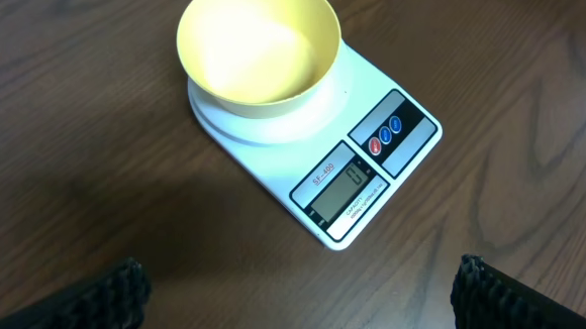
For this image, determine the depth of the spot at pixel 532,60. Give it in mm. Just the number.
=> 341
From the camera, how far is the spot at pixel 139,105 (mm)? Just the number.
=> 309
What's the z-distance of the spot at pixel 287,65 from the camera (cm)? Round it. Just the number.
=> 27
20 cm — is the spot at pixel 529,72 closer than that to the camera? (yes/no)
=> No.
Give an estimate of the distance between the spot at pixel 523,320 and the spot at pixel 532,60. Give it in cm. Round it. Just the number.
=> 37
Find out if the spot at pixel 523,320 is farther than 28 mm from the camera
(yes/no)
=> Yes.
